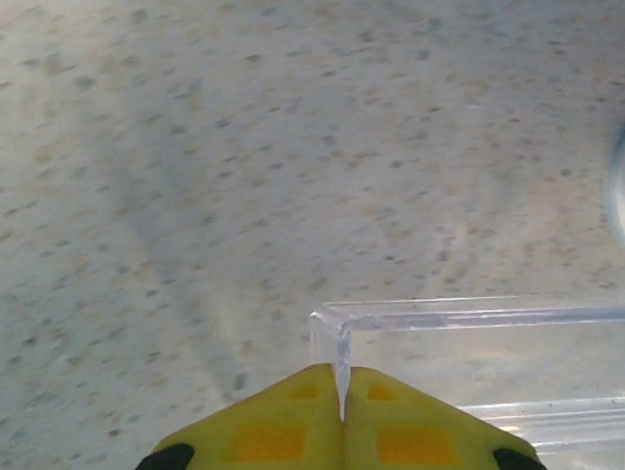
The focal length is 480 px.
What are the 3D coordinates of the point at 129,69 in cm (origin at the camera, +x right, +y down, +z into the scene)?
(-5.5, -5.0, 14.5)

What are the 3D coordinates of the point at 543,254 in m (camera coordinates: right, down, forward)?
(0.093, 0.008, 0.187)

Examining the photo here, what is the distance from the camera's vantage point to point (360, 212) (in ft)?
0.55

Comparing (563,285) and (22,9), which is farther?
(563,285)

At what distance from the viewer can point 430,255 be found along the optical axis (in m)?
0.17

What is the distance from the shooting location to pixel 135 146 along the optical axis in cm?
14.7

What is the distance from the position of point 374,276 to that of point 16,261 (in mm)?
112

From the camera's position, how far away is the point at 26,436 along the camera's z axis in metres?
0.15

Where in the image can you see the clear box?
[520, 356]

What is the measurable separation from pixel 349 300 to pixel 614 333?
12.1 cm

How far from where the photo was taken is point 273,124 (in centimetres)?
15.6

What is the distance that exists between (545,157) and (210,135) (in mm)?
128

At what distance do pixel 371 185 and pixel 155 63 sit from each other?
0.263ft

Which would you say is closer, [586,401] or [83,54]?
[83,54]

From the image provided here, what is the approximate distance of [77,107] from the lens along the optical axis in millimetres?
143

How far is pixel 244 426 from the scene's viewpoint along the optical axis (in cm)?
7.1

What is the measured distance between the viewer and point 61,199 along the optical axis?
0.14 m
